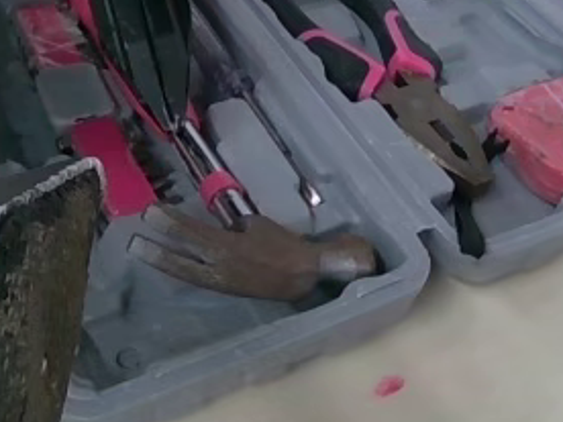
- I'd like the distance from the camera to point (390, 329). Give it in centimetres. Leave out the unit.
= 24.7
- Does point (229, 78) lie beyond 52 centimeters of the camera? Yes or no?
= no
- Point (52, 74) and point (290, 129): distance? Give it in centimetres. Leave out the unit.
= 9.0
